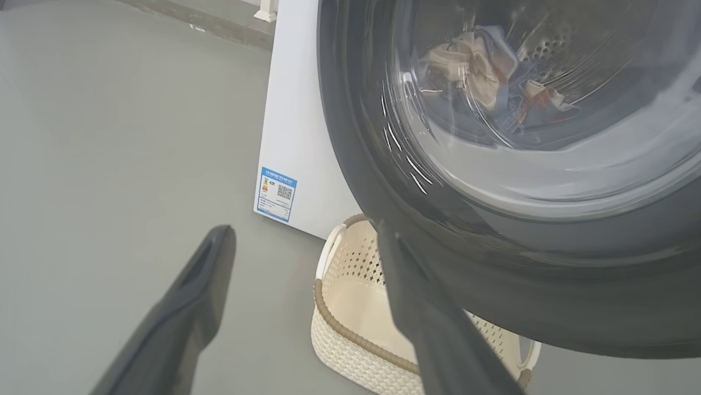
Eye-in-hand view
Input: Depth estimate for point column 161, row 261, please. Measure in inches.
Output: 21.9
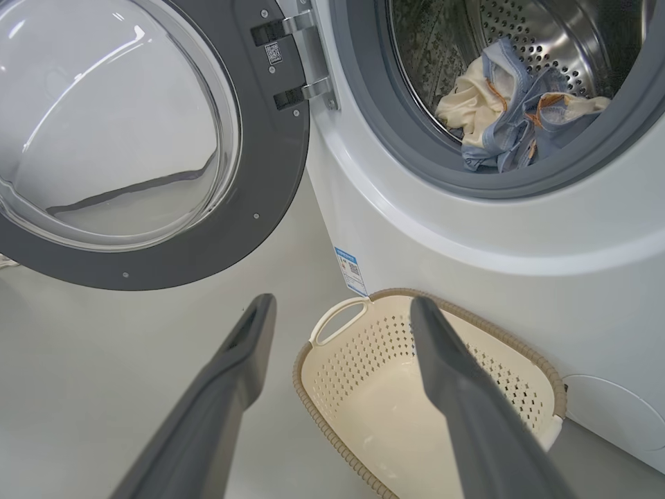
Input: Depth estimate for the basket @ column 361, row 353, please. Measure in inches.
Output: 20.3
